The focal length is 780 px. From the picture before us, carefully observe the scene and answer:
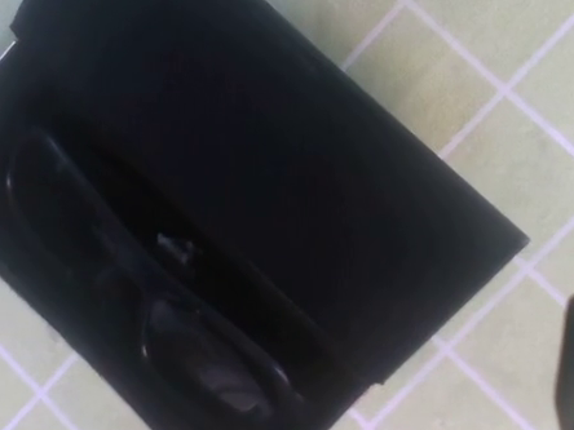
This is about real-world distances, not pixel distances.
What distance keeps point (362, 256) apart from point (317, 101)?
0.160ft

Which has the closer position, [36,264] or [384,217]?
[384,217]

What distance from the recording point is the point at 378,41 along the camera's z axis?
0.997ft

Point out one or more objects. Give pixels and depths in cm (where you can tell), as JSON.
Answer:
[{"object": "case", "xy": [263, 118], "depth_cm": 23.9}, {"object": "glasses", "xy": [146, 274]}]

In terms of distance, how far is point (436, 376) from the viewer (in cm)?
29.3

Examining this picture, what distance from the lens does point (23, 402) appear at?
0.301m

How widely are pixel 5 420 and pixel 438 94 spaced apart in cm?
20.5

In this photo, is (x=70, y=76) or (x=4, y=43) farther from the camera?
(x=4, y=43)

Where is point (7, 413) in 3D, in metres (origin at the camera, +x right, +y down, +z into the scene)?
(-0.105, 0.075, 0.303)

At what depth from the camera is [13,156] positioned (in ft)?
0.898

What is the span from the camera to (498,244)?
0.721 ft

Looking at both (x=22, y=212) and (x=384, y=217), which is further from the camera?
(x=22, y=212)

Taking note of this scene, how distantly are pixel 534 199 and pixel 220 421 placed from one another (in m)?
0.139

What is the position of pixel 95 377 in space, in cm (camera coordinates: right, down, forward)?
(-7.1, 6.0, 29.6)

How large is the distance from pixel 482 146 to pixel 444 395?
0.095 meters

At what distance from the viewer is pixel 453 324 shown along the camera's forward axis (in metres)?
0.293

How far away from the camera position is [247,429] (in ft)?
0.836

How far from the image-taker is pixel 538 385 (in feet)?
0.937
